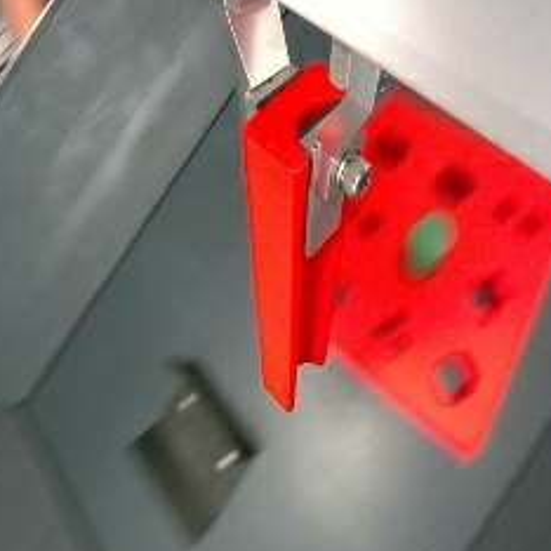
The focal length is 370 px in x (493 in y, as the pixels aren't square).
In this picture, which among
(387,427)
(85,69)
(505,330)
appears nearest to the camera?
(505,330)

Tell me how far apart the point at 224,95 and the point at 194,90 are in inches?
1.72

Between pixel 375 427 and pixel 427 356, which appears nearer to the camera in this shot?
pixel 427 356

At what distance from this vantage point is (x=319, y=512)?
0.413 m

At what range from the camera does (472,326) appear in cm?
36.0

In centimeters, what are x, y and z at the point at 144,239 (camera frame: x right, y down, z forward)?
(-19.0, -4.0, 53.6)

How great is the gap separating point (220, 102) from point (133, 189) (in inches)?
6.12

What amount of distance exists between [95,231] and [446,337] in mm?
459

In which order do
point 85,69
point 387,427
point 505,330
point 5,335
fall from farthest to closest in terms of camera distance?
point 5,335 → point 85,69 → point 387,427 → point 505,330

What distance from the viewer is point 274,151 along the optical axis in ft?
0.387

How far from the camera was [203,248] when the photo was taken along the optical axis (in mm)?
509

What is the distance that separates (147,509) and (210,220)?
11.67 inches

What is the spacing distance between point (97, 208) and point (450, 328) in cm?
46.0

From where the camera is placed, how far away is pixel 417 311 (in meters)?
0.376

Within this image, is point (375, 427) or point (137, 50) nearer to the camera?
point (375, 427)

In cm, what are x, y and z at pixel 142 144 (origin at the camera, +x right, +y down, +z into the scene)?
(-18.4, -13.6, 51.0)

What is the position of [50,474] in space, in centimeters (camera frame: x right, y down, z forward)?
(-31.0, 20.6, 50.2)

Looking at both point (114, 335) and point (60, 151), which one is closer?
point (60, 151)

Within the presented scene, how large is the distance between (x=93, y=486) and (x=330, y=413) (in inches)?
13.01

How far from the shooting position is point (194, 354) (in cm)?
48.5

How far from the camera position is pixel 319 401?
43.5 centimetres

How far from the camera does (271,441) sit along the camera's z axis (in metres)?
0.441

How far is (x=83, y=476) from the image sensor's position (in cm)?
49.7
